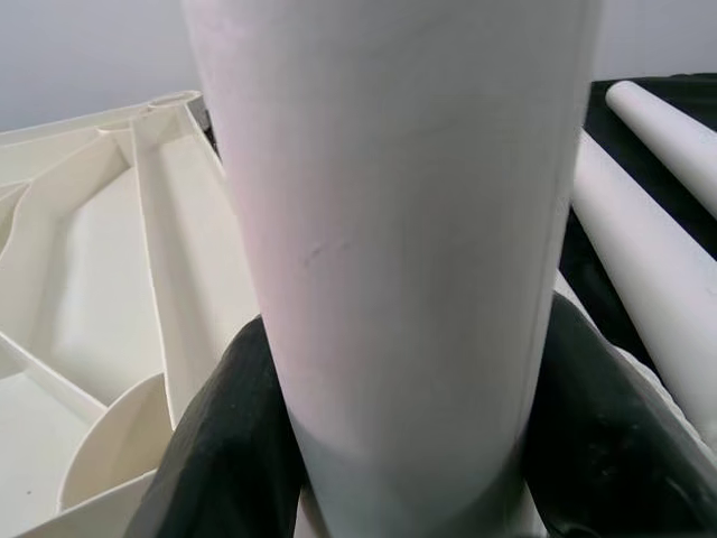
Need depth of the spot at pixel column 345, row 267 from the camera.
Answer: about 53 mm
Need depth of the spot at pixel column 341, row 307 from the camera.
Answer: about 52 mm
Need depth of the spot at pixel column 369, row 326 from the camera.
Answer: about 52 mm
Need depth of the spot at pixel column 481, row 119 from the camera.
Answer: about 49 mm
